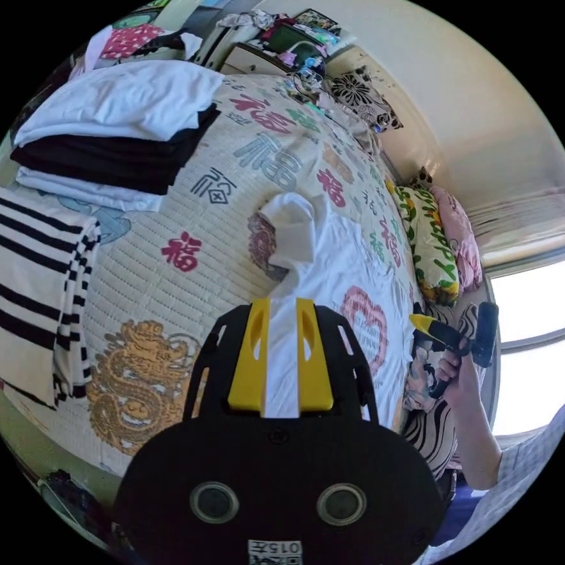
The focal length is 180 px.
Can you estimate how far the spot at (278,393) is from the spot at (410,255)? (in mm) Leave out the unit.
1112
From the camera, how far is the spot at (192,238)? (in mm) Leave out the unit.
221
how far away is the spot at (319,216) from the camera in this shot
(in mm) Leave out the unit.
383
Which one is closer to the lens, the spot at (278,393) or the spot at (410,255), in this image?
spot at (278,393)
